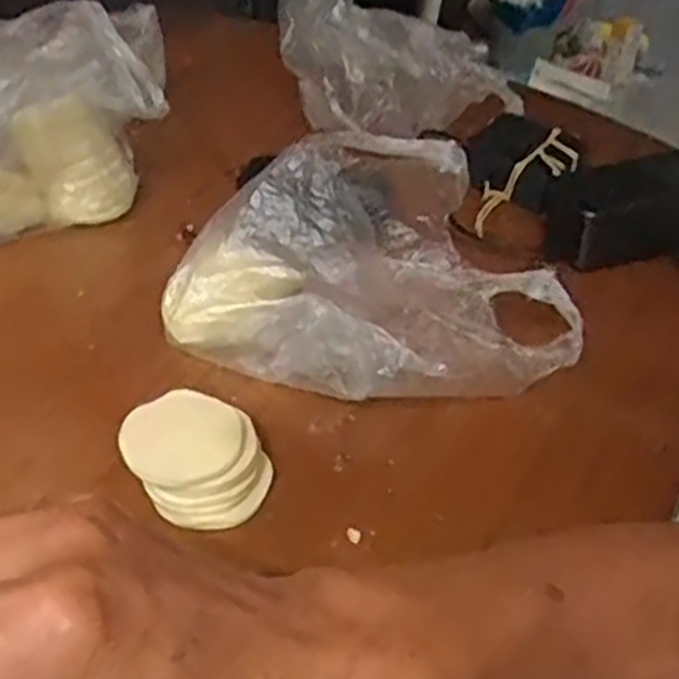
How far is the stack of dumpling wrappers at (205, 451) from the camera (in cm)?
40.3
